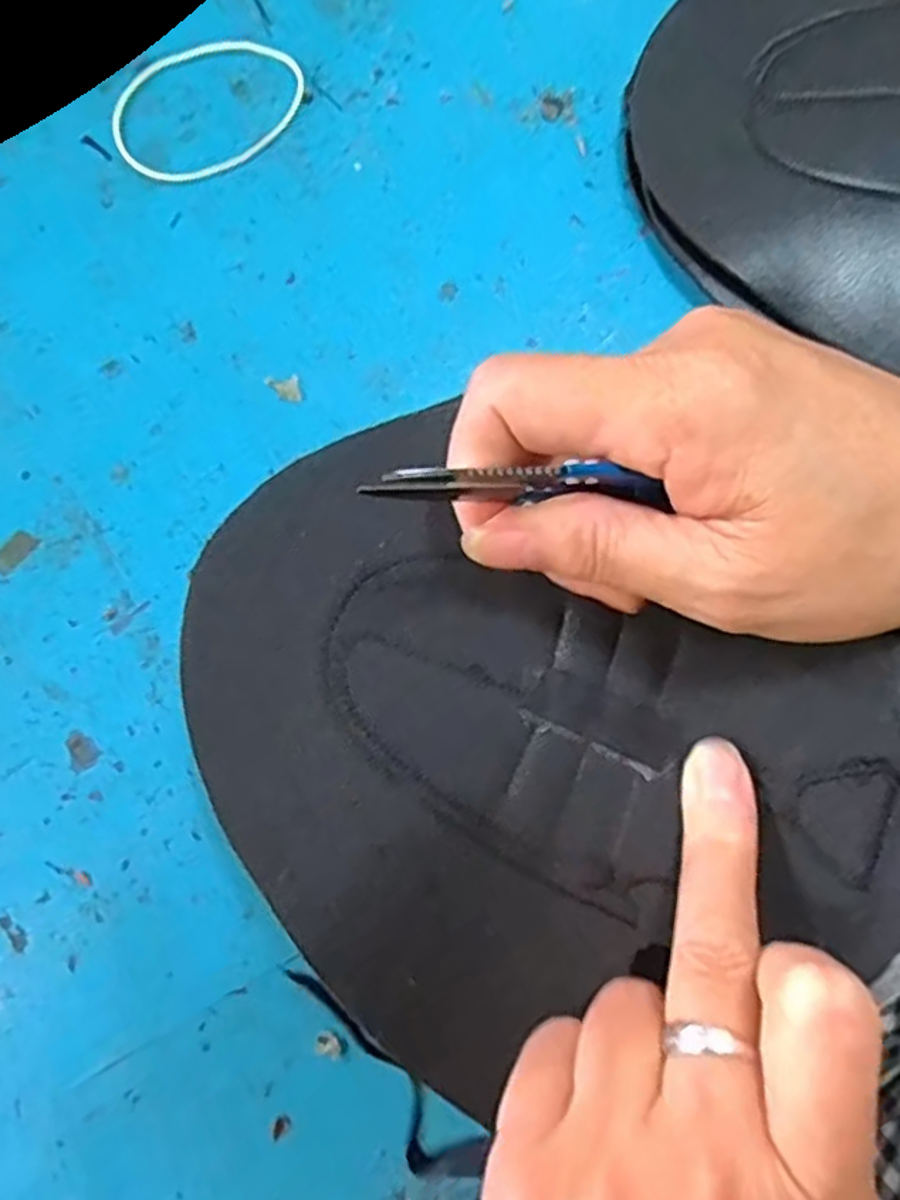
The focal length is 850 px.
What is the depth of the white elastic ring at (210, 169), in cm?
28.8
